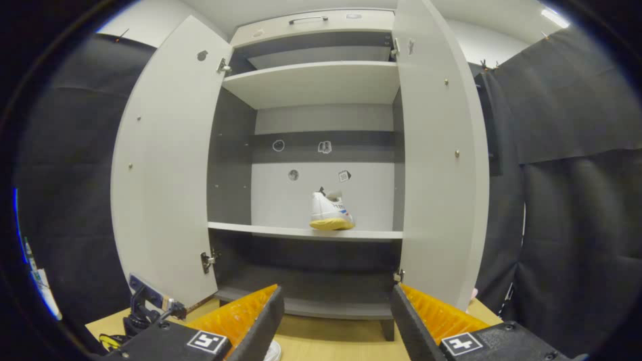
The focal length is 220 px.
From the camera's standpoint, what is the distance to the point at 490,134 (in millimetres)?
848

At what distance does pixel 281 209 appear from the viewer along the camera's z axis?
2.411 feet

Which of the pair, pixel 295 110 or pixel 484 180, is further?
pixel 295 110

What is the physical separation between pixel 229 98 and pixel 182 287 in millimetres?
606

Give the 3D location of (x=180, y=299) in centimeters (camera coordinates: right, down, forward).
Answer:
(-31.7, 27.6, 32.7)

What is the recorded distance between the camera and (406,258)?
13.41 inches

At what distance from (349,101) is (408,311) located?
0.738 meters

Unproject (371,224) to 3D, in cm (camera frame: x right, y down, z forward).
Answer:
(16.2, 16.1, 67.0)

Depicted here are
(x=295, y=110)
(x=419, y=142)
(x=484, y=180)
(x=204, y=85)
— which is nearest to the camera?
(x=484, y=180)

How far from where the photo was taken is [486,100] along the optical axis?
87.4cm

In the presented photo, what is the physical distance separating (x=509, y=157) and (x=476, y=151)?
1.059 m

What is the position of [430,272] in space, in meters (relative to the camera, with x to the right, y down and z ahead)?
(0.137, 0.127, 0.222)

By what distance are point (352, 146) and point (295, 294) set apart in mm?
539

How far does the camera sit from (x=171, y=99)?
0.355 meters

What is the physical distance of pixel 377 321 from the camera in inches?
18.90

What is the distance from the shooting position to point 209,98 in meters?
0.489

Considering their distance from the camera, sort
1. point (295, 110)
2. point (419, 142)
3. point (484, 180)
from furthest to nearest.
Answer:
point (295, 110), point (419, 142), point (484, 180)

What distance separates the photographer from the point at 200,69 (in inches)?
16.83

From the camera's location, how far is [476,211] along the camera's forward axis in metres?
0.147

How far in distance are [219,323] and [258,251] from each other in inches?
26.77

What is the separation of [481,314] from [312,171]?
0.824 metres

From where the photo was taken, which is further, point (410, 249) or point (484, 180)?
point (410, 249)

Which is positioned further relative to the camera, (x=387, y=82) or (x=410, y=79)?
(x=387, y=82)
